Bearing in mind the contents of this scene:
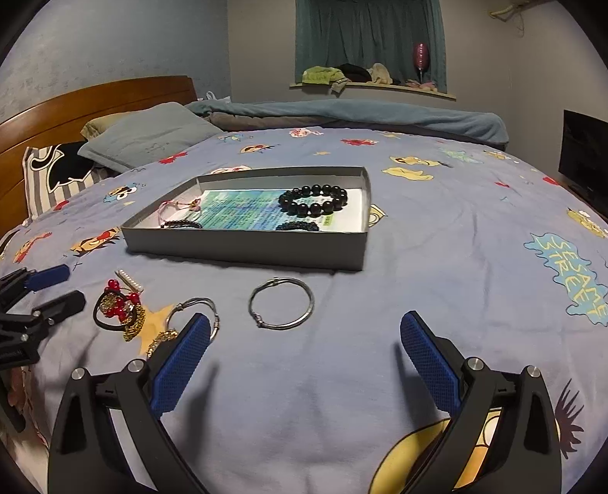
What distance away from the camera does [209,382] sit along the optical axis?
11.4 centimetres

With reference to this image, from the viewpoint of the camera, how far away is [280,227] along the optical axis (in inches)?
9.91

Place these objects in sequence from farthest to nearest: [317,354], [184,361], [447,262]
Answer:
[447,262], [317,354], [184,361]

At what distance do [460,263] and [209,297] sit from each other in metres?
0.21

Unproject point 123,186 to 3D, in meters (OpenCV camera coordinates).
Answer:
(-0.504, -0.172, 0.510)

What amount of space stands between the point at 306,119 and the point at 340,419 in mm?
1217

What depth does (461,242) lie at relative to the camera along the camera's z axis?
0.20m

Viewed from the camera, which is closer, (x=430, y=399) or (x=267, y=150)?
(x=430, y=399)

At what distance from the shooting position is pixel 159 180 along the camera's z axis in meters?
0.51

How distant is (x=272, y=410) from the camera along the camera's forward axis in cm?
9.8

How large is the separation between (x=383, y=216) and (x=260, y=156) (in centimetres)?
46.2

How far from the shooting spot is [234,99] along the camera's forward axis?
2.12m

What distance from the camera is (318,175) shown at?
1.114 ft

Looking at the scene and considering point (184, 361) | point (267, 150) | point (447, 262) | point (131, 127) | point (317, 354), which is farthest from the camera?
point (131, 127)

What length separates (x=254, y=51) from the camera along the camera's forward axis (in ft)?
5.79

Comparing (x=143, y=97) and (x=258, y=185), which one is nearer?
(x=258, y=185)

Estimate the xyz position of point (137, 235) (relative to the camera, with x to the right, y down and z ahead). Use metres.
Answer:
(-0.195, -0.014, 0.229)

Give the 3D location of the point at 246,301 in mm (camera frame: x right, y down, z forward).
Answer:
(-42, 40, 167)

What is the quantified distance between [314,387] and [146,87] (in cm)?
175.8

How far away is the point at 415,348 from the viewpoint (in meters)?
0.09

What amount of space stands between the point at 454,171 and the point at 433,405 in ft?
1.63

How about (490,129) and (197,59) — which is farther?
(197,59)

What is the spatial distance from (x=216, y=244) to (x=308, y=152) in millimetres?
488
